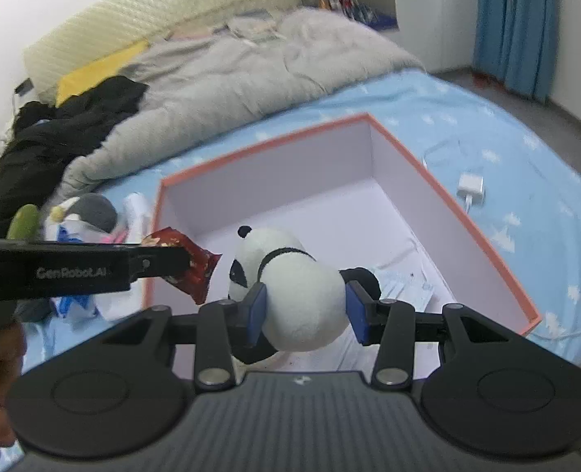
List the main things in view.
Black gripper, black and white plush, open box, patterned bedding, clothes
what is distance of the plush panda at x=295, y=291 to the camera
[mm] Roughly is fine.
Roughly 131mm.
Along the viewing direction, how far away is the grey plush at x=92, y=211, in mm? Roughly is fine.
Roughly 435mm.
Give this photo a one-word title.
Unpacking
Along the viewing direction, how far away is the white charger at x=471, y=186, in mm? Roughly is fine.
Roughly 389mm.
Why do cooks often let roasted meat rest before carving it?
Resting helps the meat keep more of its juices when it is cut.
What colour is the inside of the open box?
White
